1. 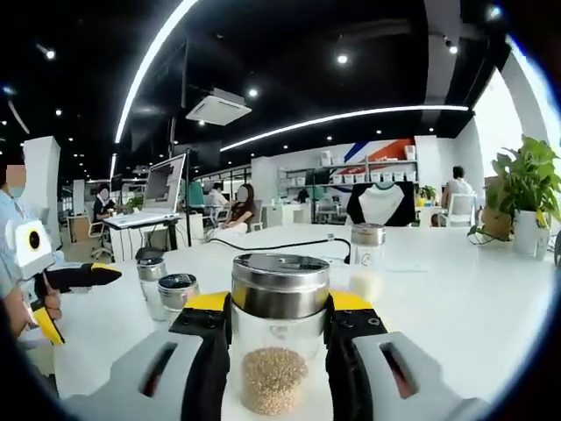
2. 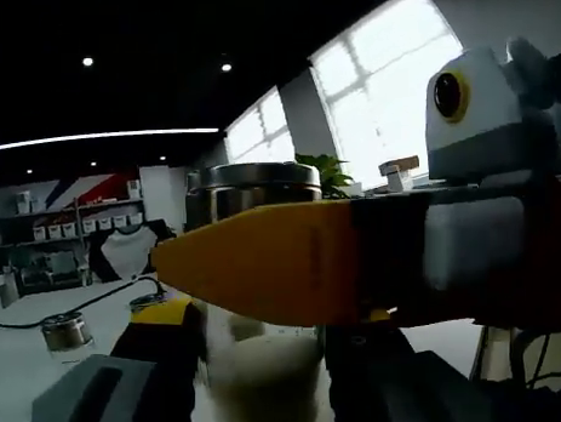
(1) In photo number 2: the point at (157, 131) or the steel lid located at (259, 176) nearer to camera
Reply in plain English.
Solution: The nearer one is the steel lid located at (259, 176).
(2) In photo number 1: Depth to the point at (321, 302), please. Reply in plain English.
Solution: Approximately 0.08 metres.
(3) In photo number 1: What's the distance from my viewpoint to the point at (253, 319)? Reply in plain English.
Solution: Close to 0.08 metres.
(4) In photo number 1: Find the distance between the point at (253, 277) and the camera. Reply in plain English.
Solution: Close to 0.08 metres.
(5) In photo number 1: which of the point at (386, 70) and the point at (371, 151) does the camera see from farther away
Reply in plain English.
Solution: The point at (371, 151), it's more distant.
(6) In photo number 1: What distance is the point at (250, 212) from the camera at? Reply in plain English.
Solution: Roughly 2.44 metres.
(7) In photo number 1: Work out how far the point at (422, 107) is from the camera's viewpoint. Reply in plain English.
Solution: It's 2.24 metres away.
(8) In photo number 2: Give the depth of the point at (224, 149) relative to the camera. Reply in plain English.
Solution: Roughly 4.50 metres from the viewpoint.
